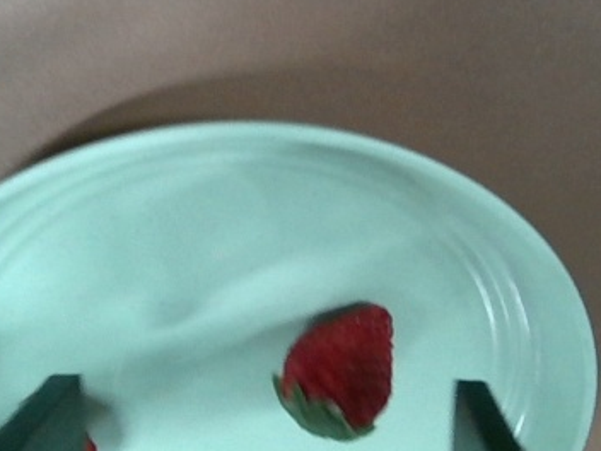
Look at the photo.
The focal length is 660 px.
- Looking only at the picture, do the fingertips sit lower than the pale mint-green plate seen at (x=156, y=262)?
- yes
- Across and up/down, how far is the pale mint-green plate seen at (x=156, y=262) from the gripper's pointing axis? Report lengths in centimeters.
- left: 3.0 cm, up: 3.8 cm
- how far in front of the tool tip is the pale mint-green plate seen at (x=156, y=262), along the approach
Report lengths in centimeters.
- 1.1 cm
